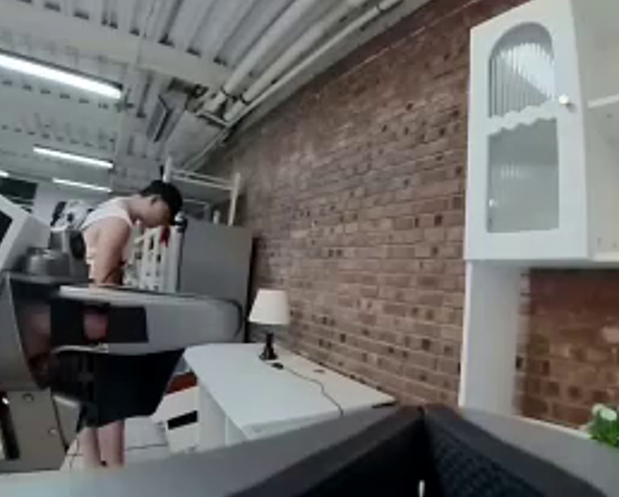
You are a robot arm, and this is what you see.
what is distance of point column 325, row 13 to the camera Approximately 6.5 ft.
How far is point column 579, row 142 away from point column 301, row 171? roughly 6.2 ft
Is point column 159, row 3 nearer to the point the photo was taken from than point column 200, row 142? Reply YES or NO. YES
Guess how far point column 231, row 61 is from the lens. About 10.0 ft.
